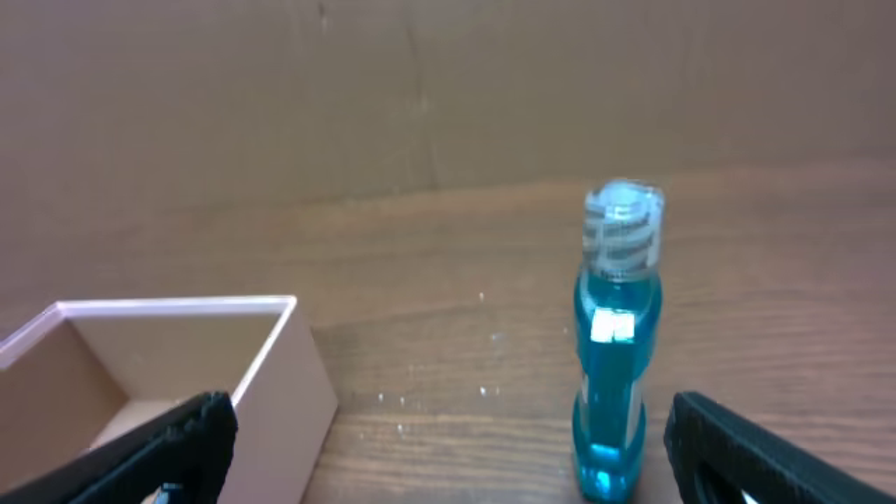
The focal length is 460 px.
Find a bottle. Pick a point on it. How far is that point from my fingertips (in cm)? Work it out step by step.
Where the fingertips would meet: pixel (442, 417), depth ~ 9.5 cm
Bottle: pixel (618, 298), depth ~ 19.8 cm
Forward = object depth - fingertip depth = 19.8 - 9.5 = 10.3 cm
Right of the fingertips ~ 7.6 cm
Down from the fingertips ~ -1.4 cm
Total distance = sqrt(forward**2 + right**2 + down**2) = sqrt(10.3**2 + 7.6**2 + (-1.4)**2) = 12.9 cm
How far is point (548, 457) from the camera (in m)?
0.28
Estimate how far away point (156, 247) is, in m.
0.61
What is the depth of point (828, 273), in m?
0.38
